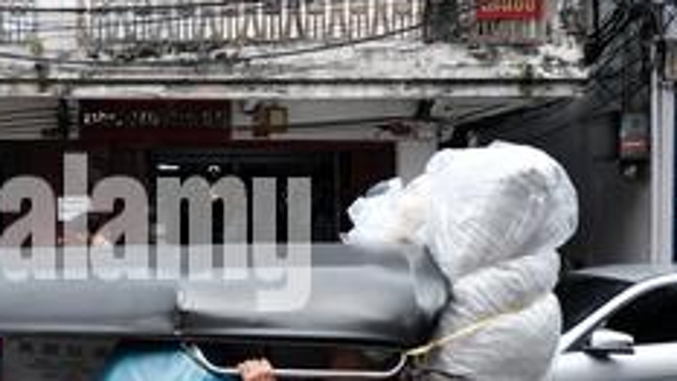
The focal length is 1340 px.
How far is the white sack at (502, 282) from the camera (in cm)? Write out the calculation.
Opposite edges: (447, 305), (559, 273)
Physical span ≈ 31.3 cm
Span in the image = √((559 - 447)² + (305 - 273)²) = 116 px
Distance from the camera = focal length · physical span / span in the image = 1340 · 31.3 / 116 = 361.6 cm
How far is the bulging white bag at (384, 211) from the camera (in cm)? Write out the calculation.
Opposite edges: (347, 211), (425, 211)
Physical span ≈ 23.3 cm
Span in the image = 425 - 347 = 78 px
Distance from the camera = focal length · physical span / span in the image = 1340 · 23.3 / 78 = 400.3 cm
